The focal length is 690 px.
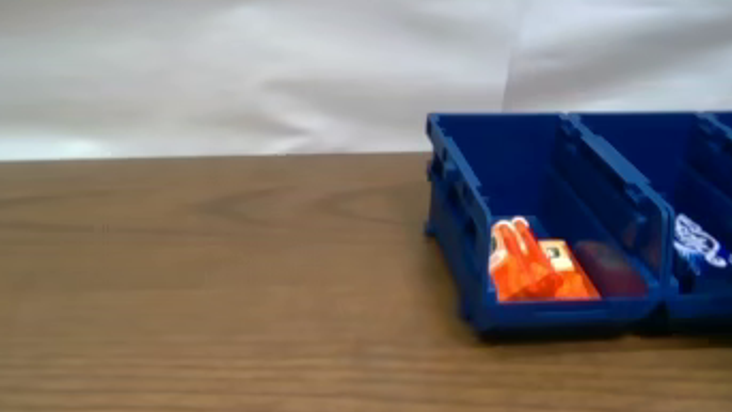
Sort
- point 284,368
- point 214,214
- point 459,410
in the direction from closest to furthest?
1. point 459,410
2. point 284,368
3. point 214,214

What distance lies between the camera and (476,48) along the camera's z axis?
0.578 metres

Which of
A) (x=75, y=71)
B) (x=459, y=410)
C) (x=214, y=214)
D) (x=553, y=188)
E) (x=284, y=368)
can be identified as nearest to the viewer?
(x=459, y=410)

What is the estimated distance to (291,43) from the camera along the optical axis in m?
0.557

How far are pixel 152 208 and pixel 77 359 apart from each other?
0.174 metres

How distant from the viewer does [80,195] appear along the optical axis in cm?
52.9

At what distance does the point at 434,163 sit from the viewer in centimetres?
45.9

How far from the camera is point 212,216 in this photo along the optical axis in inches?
20.07

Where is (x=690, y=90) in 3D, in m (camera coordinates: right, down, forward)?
(0.279, -0.098, 0.627)

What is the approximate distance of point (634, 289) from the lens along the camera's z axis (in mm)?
383

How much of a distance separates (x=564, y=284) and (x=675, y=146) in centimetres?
16.7

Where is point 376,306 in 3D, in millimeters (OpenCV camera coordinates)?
(6, 61, 419)

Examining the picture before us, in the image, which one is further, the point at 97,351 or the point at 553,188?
the point at 553,188

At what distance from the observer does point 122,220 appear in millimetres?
497

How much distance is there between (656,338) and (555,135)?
150 mm

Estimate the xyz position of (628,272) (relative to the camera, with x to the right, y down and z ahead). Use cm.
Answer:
(14.3, 3.7, 38.7)

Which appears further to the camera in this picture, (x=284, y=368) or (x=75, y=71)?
(x=75, y=71)

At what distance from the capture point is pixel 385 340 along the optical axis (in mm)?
391

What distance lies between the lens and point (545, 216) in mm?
493

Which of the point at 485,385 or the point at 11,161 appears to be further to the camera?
the point at 11,161

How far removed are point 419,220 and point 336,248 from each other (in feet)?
0.242

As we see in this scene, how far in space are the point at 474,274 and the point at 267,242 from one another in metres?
0.161

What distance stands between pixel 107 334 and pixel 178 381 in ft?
0.201
